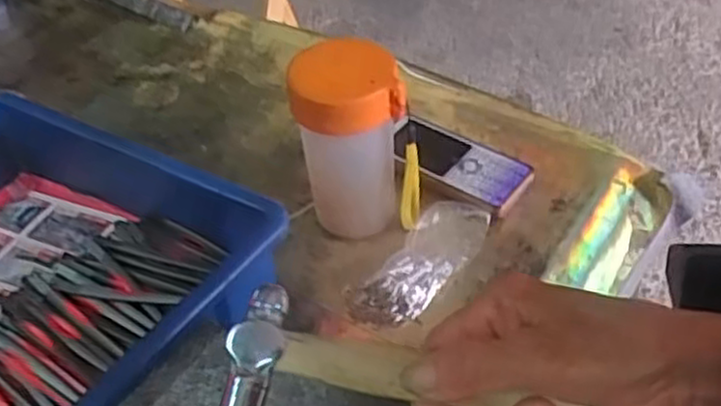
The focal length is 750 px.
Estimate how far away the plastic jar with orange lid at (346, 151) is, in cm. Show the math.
Edge pixels: (332, 37), (381, 232)
Physical size ≈ 13.5 cm
Size in pixels = √((381 - 332)² + (232 - 37)²) = 201 px
Distance = focal length × physical size / size in pixels = 750 × 13.5 / 201 = 50.4 cm
